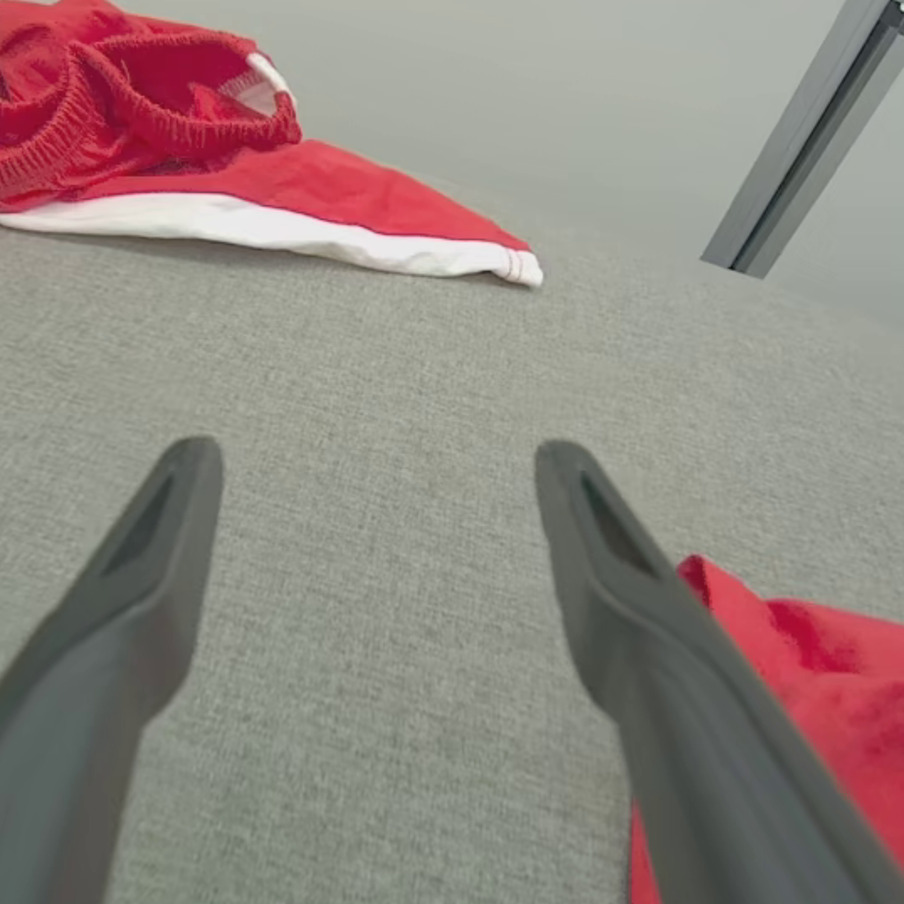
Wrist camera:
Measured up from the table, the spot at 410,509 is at 0 mm.
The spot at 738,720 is 128 mm above the table.
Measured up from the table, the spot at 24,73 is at 23 mm.
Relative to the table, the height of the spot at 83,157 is 19 mm.
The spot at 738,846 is 128 mm above the table.
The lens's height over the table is 185 mm.
